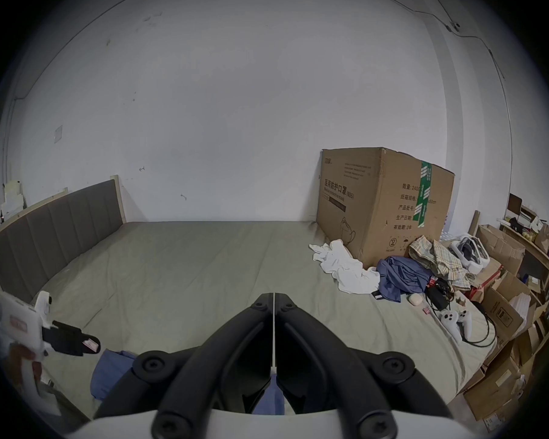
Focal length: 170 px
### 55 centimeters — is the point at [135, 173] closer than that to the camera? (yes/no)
No.

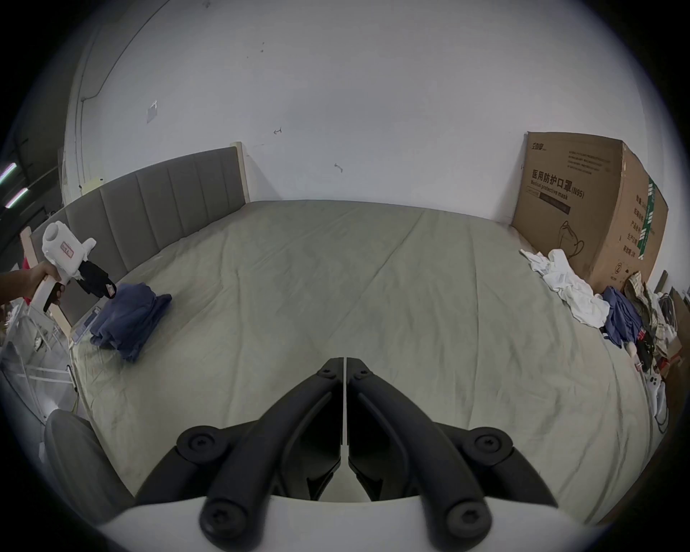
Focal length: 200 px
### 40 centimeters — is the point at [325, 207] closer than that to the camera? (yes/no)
No.

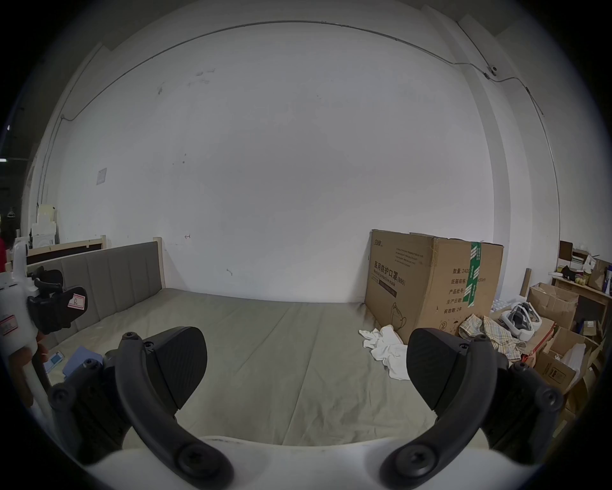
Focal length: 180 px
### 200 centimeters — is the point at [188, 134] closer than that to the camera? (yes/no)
Yes.

